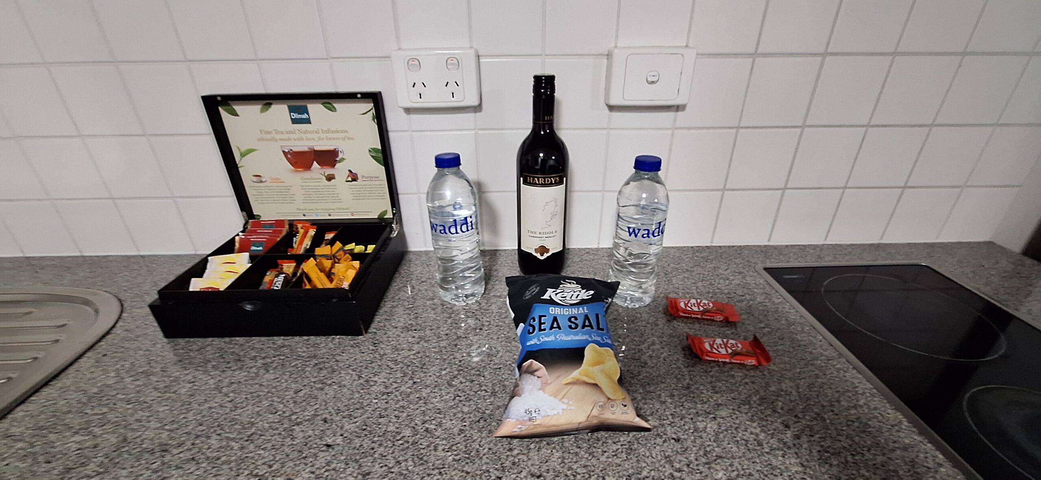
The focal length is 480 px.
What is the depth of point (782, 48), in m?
0.68
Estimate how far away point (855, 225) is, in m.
0.82
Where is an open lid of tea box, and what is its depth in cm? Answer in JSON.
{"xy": [306, 154], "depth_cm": 73.6}
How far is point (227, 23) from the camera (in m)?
0.65
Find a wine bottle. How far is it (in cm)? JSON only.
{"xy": [543, 188], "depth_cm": 62.6}
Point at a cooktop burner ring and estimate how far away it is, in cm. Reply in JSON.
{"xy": [908, 348], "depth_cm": 58.3}
